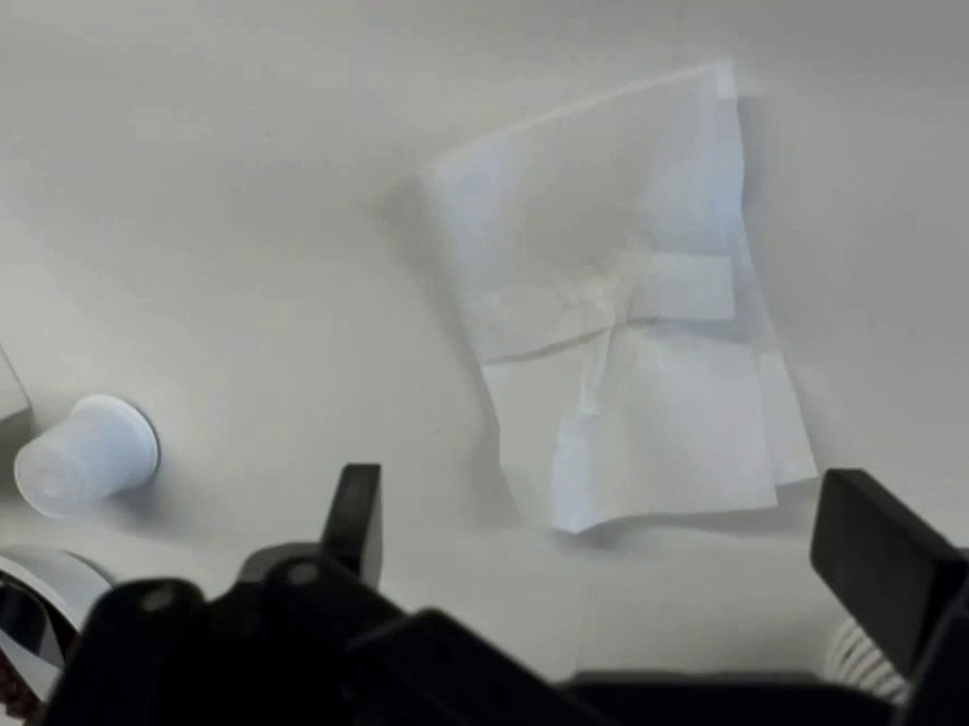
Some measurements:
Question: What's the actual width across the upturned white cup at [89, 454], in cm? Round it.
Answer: 4 cm

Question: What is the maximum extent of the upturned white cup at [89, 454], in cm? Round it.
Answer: 6 cm

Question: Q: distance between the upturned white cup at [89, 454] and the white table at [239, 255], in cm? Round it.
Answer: 11 cm

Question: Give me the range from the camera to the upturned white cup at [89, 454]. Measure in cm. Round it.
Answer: 36 cm

